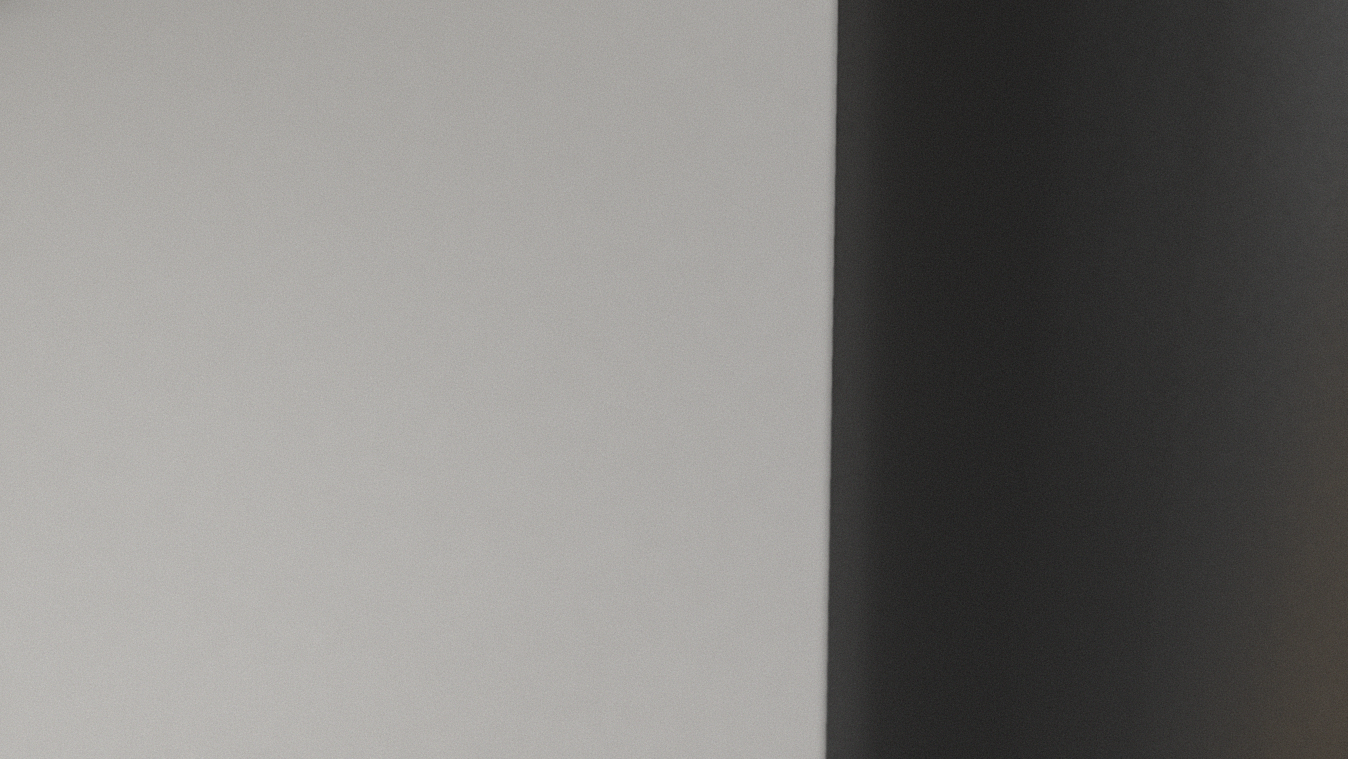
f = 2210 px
Does the spot at pixel (960, 448) sit beyond the 16 inches mark from the camera? (Y/N)
N
how far is the spot at pixel (252, 137) from the spot at pixel (1130, 43) in real life
roughly 103.6 inches
Which of the spot at pixel (1130, 43) and the spot at pixel (690, 513) is at the front, depth-wise?
the spot at pixel (1130, 43)
Which sits further from the lens, the spot at pixel (1045, 460) or the spot at pixel (550, 599)?
the spot at pixel (550, 599)
Let me know the depth of the spot at pixel (252, 137).
roughly 107.5 inches
